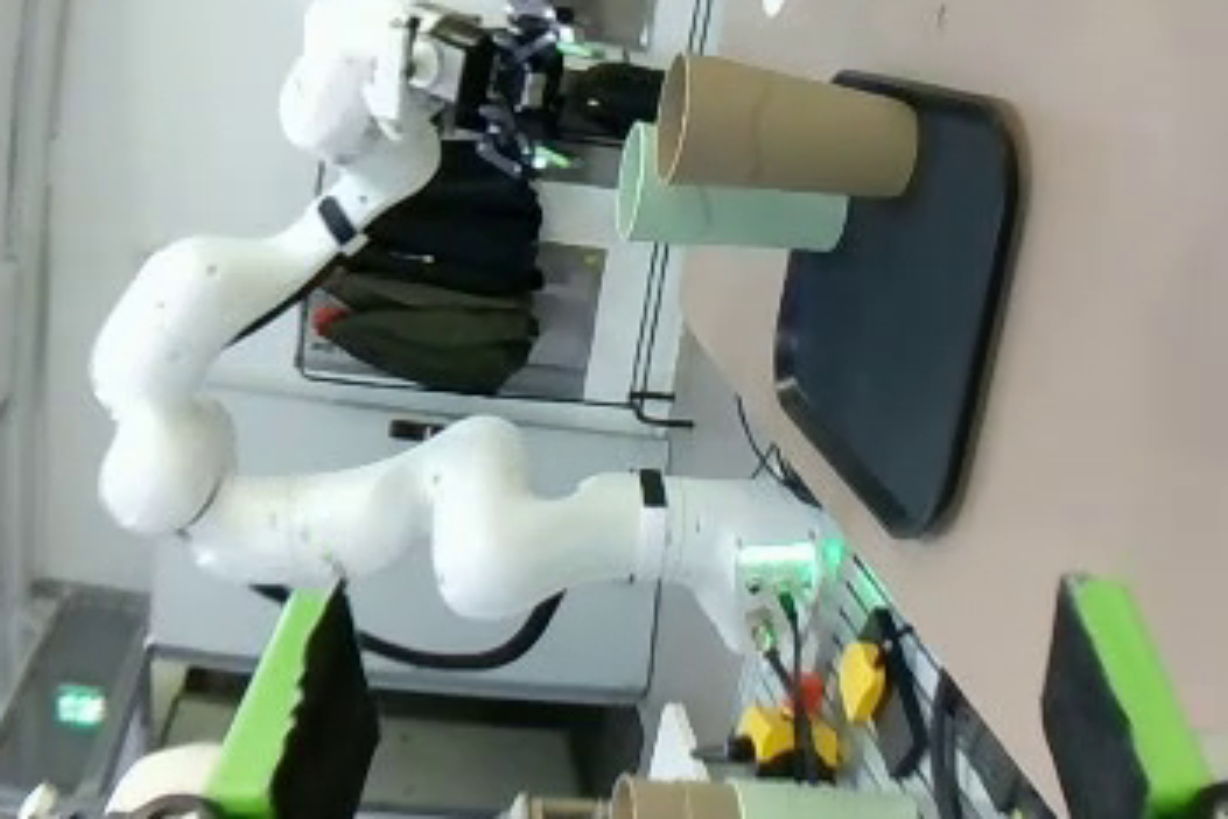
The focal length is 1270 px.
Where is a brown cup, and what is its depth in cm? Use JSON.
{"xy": [743, 127], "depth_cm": 76.8}
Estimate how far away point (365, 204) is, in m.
1.162
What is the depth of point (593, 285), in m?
4.756
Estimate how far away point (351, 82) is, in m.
1.068
